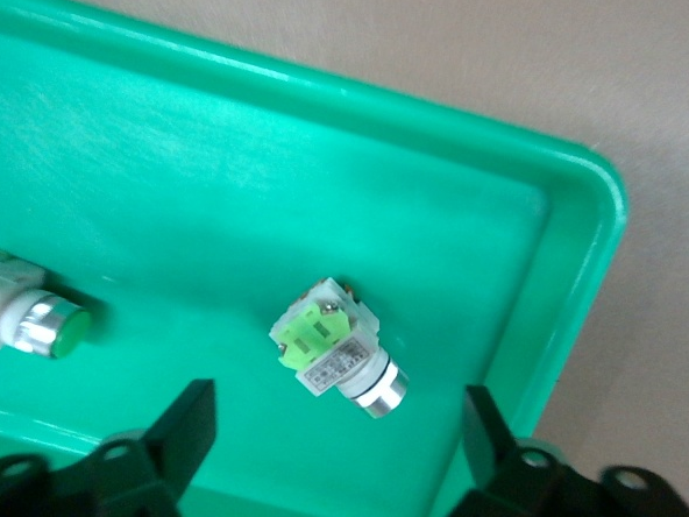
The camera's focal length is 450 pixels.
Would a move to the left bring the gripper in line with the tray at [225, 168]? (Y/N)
Y
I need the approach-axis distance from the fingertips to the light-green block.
0.027 m
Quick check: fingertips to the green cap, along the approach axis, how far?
0.048 m
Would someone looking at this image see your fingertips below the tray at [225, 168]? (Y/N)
Y
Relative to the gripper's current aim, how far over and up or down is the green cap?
0.129 m to the left, then 0.016 m up
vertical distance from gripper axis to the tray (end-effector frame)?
0.092 m up
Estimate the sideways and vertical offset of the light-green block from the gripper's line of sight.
0.003 m to the left, then 0.015 m up
